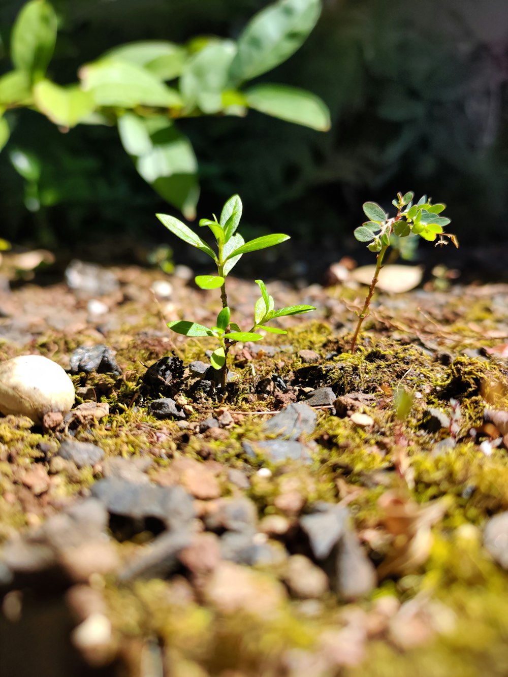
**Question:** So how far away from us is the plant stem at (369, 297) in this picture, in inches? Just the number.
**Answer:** 8.3

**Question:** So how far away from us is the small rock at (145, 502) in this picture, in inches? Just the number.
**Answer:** 6.4

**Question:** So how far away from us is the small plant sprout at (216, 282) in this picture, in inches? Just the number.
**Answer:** 7.3

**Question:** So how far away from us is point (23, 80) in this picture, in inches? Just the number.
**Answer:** 11.4

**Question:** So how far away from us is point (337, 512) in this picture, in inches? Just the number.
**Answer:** 6.4

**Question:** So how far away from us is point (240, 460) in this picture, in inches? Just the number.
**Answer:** 7.2

